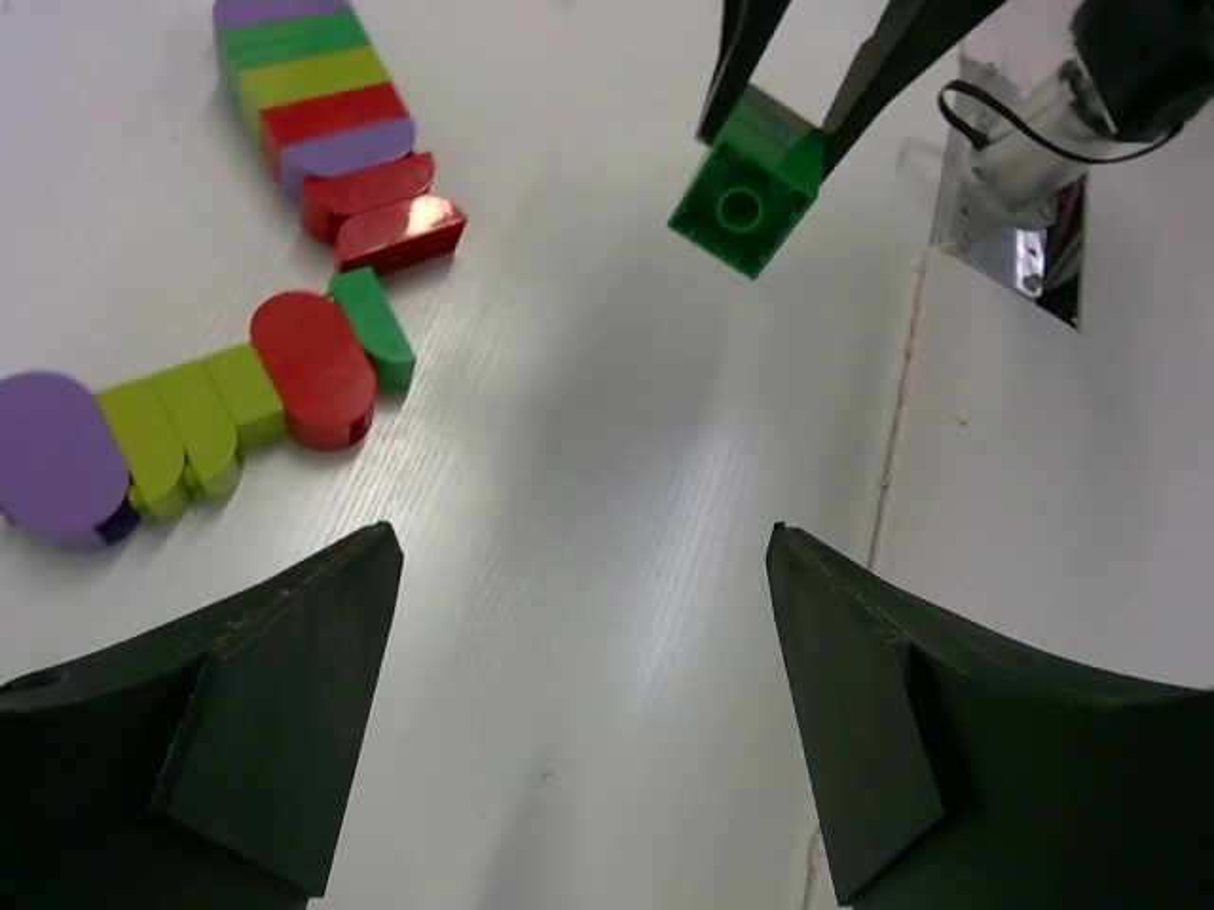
width of the green lego at (755, 181)? Answer in a sentence.
The green lego at (755, 181) measures 3.1cm across.
Need depth of the green lego at (755, 181) from the camera. Answer in a sentence.
Seen from the camera, the green lego at (755, 181) lies at a depth of 20.6cm.
Compute the depth of the green brick at (279, 42) in camera coordinates. Answer in a sentence.
The camera sees the green brick at (279, 42) at a depth of 33.1cm.
